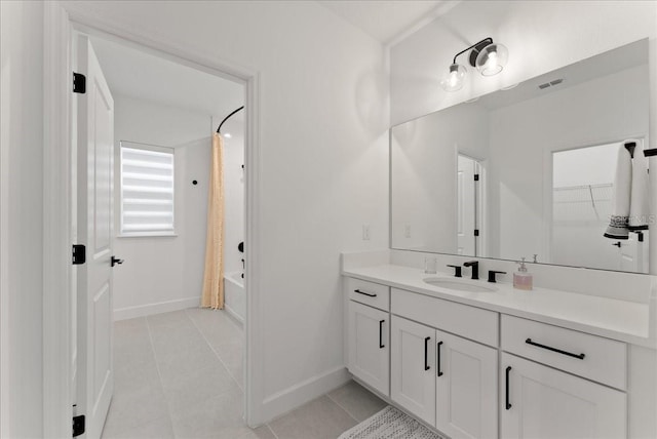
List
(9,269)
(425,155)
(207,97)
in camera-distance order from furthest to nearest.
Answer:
(207,97) → (425,155) → (9,269)

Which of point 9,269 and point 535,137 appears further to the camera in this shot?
point 535,137

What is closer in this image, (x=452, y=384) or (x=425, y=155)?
(x=452, y=384)

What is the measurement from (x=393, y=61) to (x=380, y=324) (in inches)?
83.0

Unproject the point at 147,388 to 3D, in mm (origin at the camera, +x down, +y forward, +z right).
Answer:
(1203, 1979, -1290)

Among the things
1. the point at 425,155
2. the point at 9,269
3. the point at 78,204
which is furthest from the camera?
the point at 425,155

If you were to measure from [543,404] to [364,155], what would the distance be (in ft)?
5.86

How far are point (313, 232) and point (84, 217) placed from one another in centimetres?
122

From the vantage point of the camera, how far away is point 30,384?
1.11 meters

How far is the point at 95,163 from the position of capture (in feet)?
4.69

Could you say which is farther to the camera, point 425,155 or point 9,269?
point 425,155

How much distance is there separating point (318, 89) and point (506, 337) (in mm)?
1824

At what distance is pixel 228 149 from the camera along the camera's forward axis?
13.5 ft

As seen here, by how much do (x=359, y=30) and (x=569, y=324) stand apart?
232 centimetres

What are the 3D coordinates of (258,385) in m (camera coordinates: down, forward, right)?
(0.99, 1.66, -0.42)

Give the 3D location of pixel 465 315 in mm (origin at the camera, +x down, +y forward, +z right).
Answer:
(469, 1357, 670)

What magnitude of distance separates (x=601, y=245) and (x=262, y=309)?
1835 millimetres

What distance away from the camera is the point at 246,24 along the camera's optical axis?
5.35 feet

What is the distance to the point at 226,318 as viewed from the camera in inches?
136

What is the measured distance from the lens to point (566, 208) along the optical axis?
1.50 meters

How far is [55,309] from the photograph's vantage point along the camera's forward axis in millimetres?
1126

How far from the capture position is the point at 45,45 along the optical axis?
43.4 inches

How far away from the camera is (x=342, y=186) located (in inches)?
82.4
